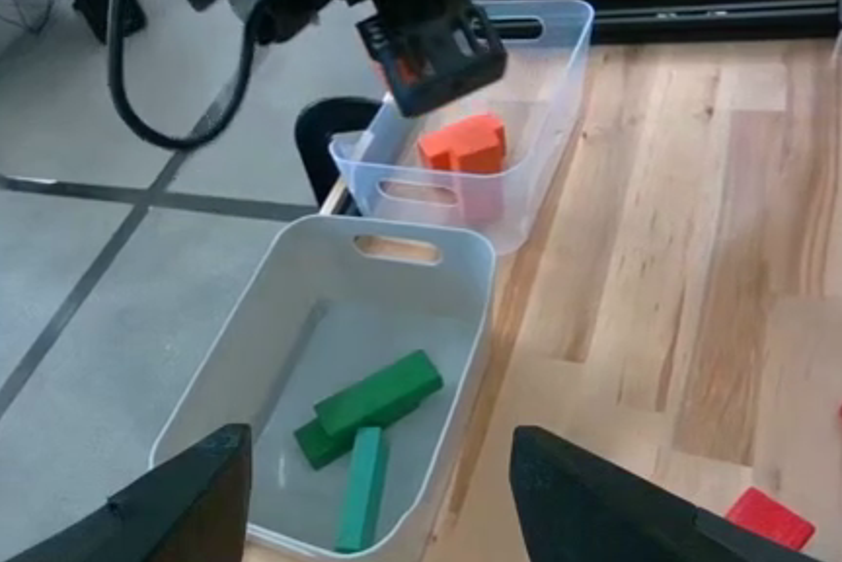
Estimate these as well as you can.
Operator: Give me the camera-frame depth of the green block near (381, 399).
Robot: 37.0 centimeters
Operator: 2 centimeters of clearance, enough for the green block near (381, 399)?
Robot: no
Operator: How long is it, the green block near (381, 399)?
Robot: 7.3 centimeters
